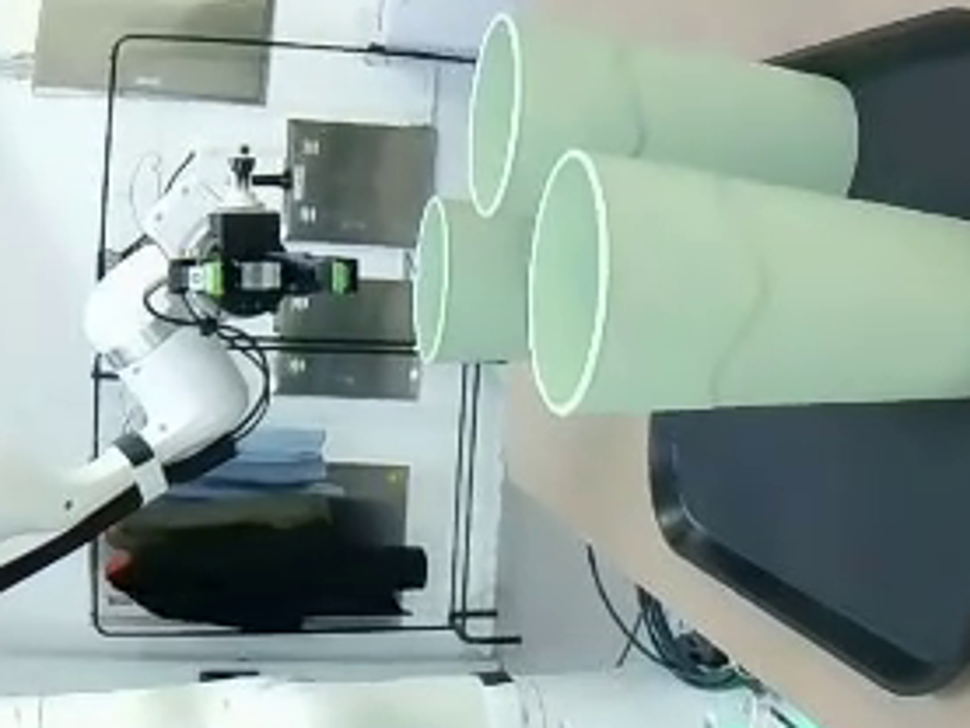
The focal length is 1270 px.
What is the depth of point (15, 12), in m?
3.880
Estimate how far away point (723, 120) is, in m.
0.511
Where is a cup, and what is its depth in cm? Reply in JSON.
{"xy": [555, 85], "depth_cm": 48.2}
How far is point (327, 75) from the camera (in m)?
4.166
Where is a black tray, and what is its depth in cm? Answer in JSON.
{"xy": [852, 516], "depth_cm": 54.0}
